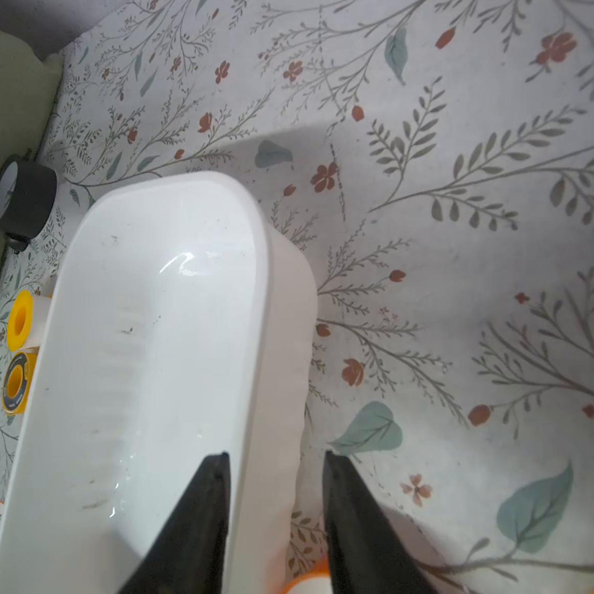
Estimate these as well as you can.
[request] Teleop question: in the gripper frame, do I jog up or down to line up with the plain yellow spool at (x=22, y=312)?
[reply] Down
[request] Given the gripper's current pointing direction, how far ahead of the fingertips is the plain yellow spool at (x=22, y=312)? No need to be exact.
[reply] About 23 cm
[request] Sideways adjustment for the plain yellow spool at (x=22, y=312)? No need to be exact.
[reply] Left by 26 cm
